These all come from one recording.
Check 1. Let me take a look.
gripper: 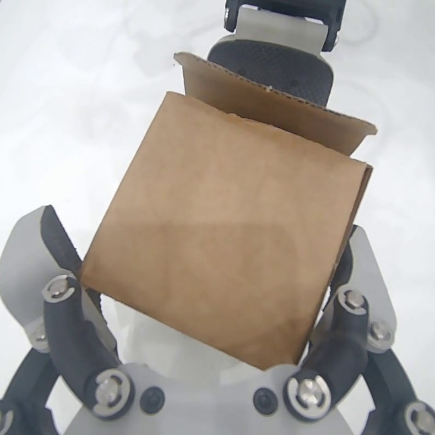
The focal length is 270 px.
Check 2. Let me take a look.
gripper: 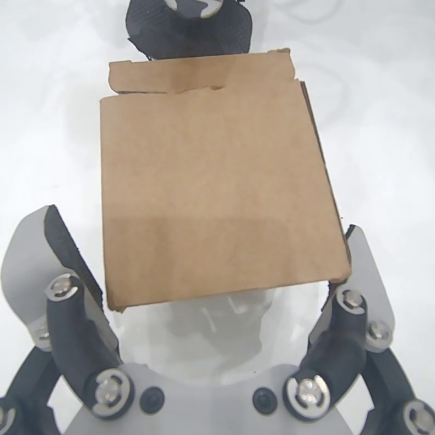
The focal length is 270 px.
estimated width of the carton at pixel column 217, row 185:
3.3 in
